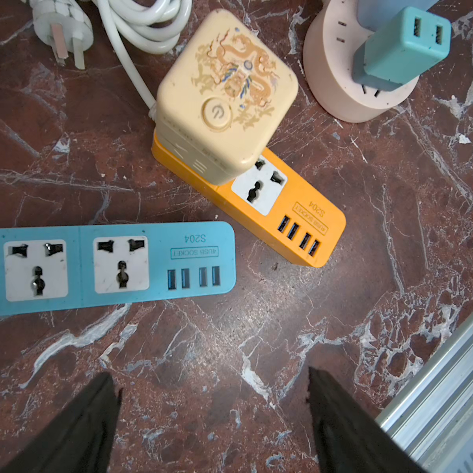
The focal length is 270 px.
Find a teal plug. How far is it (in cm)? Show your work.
Pixel: (409, 45)
Edge pixels: (382, 27), (420, 73)
Apparent span = √((420 - 382)² + (73 - 27)²) = 60 px
Physical span ≈ 4.2 cm
Depth = focal length × physical span / apparent span = 270 × 4.2 / 60 = 18.9 cm
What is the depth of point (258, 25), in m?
0.227
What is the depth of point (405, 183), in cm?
26.4
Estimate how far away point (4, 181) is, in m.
0.184
